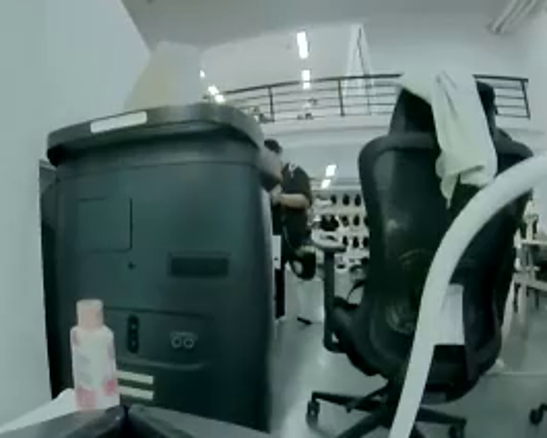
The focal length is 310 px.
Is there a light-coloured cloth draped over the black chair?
Yes, a light-coloured cloth hangs over the back of the chair.

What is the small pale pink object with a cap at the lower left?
A pink bottle

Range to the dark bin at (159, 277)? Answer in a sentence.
That's 0.61 m.

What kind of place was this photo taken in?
It is a bright indoor workspace with white walls and a railed upper level.

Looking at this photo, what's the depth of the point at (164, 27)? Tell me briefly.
Roughly 5.46 m.

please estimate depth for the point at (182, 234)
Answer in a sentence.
The depth is 0.62 m.

